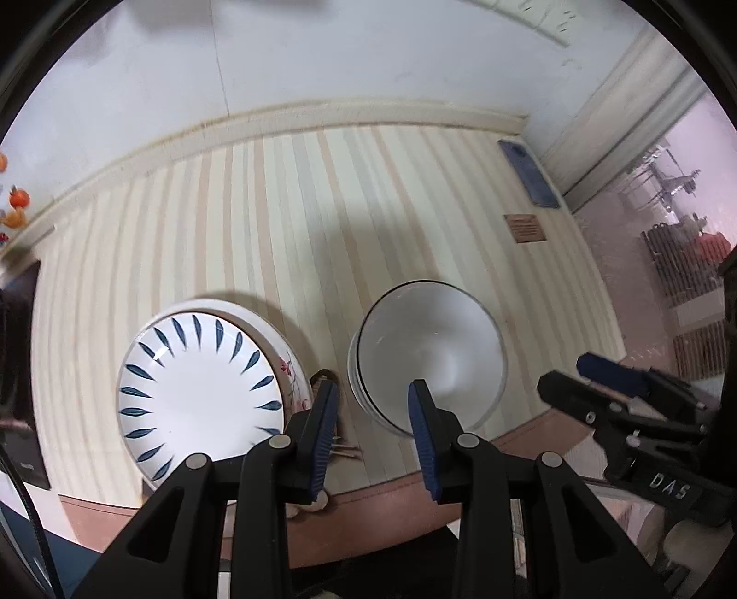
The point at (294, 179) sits 32.4 cm from the camera.
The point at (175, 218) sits 28.6 cm from the camera.
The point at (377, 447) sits 25.5 cm from the camera.
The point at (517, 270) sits 33.8 cm from the camera.
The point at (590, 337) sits 33.6 cm from the camera.
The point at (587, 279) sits 36.3 cm from the camera.
